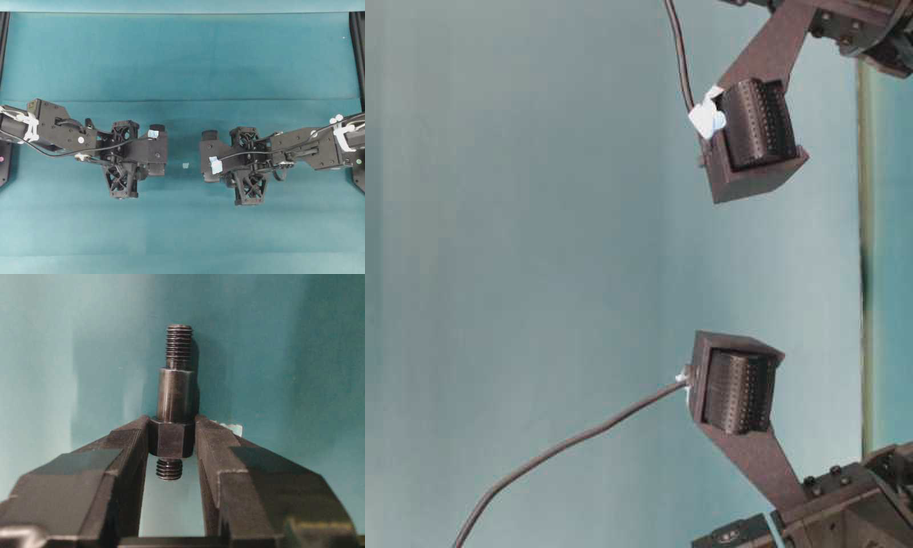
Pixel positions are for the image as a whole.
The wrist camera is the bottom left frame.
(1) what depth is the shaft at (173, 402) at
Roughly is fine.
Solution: about 15cm
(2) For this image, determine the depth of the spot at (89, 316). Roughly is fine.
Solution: about 14cm
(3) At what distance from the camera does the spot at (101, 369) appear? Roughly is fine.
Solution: about 15cm
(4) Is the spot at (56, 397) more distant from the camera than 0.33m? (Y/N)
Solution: N
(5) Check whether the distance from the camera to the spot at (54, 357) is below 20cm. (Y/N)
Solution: Y
